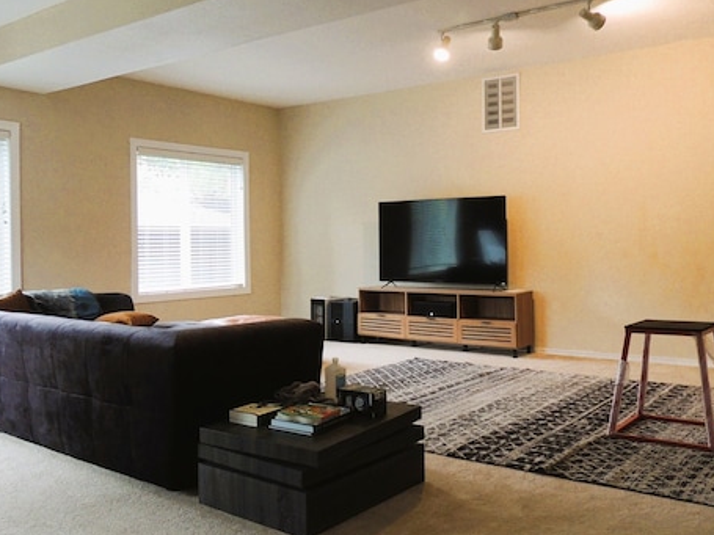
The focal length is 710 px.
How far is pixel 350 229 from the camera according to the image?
7782mm

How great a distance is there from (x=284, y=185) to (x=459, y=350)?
298cm

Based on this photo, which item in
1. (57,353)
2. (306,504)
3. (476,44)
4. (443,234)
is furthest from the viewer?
(443,234)

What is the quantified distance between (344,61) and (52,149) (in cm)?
265

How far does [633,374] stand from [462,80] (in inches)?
126

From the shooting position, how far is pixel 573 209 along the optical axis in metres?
6.33

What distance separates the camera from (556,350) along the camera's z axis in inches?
254

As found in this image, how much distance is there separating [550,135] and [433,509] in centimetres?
451

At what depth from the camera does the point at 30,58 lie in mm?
4805

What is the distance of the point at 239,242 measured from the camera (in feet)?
25.8

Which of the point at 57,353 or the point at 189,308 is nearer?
the point at 57,353

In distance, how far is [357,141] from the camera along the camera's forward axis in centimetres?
767

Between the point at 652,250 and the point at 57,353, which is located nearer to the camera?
the point at 57,353

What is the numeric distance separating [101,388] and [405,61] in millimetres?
4191

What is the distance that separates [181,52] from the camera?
15.6ft

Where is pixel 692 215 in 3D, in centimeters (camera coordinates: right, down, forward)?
(269, -42, 578)

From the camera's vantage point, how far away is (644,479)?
3008 millimetres

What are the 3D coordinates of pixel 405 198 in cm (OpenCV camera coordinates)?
(50, -72, 736)

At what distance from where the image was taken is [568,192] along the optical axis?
6.35m

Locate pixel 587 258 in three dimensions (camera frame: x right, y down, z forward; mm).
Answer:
(2015, -86, 6275)

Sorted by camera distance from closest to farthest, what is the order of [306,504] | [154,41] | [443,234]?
[306,504] → [154,41] → [443,234]

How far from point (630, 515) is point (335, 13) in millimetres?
2918

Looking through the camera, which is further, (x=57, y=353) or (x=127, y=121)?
(x=127, y=121)
